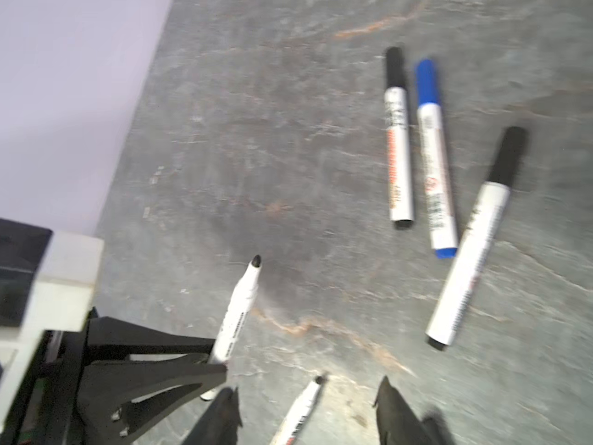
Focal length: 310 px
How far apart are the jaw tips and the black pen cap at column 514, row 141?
18.7cm
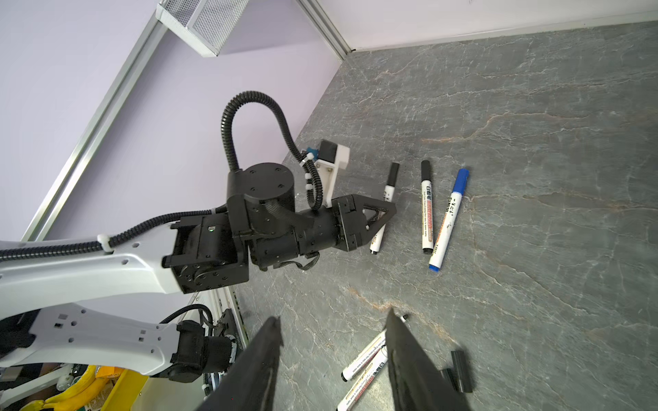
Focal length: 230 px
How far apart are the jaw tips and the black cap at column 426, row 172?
31.6cm
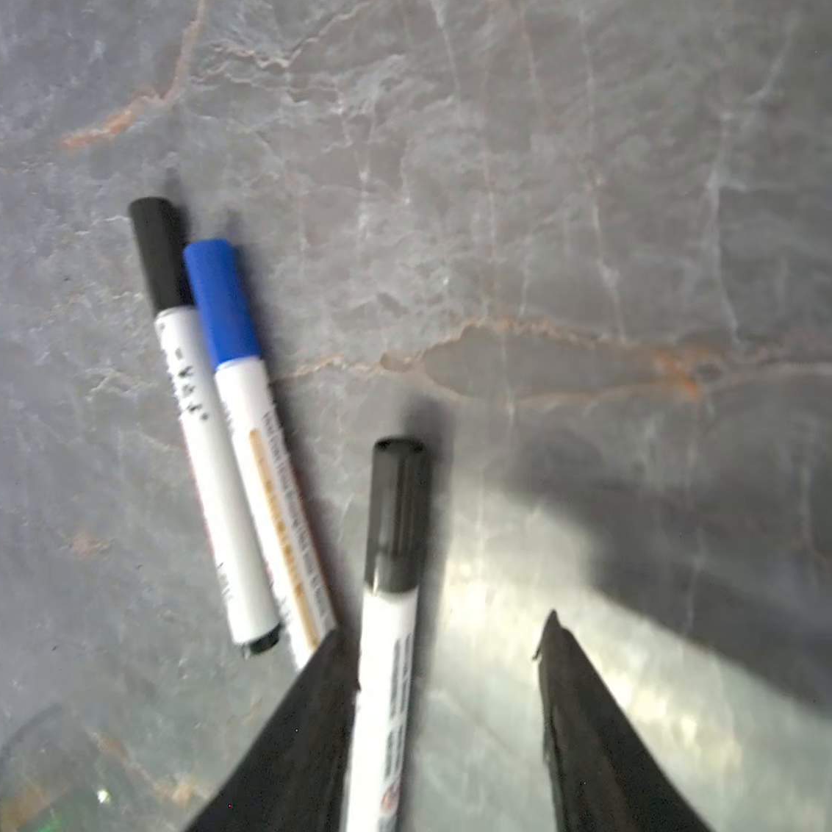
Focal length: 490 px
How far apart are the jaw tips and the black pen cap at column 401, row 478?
3.7cm
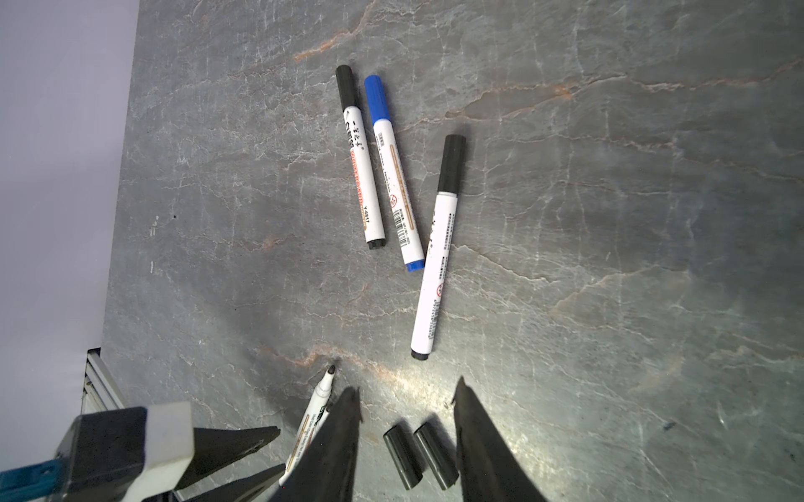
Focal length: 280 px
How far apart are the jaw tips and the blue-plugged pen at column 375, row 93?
19.0cm
